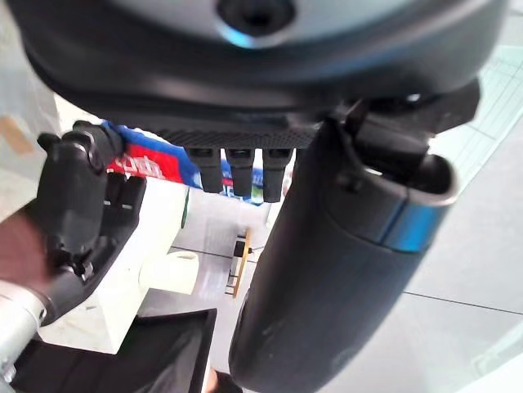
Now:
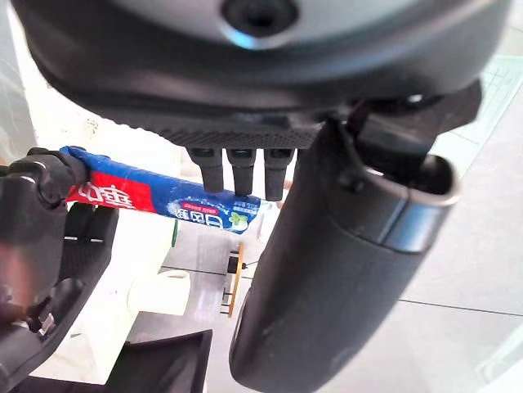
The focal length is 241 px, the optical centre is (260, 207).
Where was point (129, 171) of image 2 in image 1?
moved
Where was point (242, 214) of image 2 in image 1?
moved
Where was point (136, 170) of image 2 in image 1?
moved
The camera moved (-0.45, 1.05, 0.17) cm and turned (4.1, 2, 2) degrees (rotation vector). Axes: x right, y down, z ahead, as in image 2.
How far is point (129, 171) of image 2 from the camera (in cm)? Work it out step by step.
In image 1: it moved, so can't triangulate
Depth by eye: about 5.9 cm
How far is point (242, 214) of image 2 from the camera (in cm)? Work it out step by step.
In image 1: it moved, so can't triangulate
Depth by eye: about 7.5 cm
